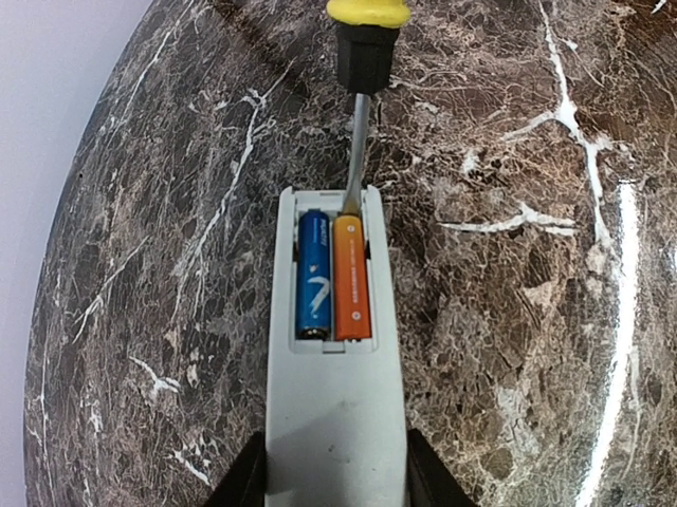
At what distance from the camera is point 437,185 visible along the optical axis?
19.0 cm

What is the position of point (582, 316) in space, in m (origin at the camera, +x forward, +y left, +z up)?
(0.142, -0.120, -0.029)

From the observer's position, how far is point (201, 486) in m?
0.211

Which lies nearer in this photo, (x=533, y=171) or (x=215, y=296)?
(x=533, y=171)

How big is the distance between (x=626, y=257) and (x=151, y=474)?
35.4 centimetres

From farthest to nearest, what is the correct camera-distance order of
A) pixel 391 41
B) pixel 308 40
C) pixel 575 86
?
1. pixel 308 40
2. pixel 575 86
3. pixel 391 41

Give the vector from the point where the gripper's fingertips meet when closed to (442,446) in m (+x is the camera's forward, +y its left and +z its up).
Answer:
(0.064, -0.053, -0.040)

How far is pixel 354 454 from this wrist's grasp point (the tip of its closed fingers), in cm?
1.7

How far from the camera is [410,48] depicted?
0.718ft

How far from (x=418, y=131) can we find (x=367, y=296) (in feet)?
0.453

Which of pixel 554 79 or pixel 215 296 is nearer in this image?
pixel 554 79

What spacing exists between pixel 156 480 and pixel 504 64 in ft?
1.284

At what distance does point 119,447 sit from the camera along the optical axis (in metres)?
0.257

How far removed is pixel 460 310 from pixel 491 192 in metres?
0.063

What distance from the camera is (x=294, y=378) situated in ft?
0.290

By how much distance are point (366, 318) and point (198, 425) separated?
19.0 centimetres

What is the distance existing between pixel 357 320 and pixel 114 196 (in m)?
0.349

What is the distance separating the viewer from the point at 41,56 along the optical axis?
37.7cm

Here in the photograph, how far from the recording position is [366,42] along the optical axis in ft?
0.231

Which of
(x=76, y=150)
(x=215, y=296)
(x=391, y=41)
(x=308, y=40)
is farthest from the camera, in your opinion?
(x=76, y=150)

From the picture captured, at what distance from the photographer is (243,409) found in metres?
0.210

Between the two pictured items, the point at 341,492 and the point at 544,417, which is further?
the point at 544,417

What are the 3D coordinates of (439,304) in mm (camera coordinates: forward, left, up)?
(175, -55, -25)

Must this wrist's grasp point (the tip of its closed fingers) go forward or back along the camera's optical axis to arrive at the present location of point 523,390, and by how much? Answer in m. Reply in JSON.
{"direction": "forward", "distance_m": 0.054}

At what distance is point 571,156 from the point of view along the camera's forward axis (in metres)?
0.159

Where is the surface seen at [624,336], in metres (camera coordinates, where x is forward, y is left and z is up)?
(0.129, -0.140, -0.039)

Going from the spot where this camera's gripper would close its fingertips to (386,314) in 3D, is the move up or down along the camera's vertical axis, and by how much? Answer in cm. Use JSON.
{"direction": "up", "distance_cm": 3.8}
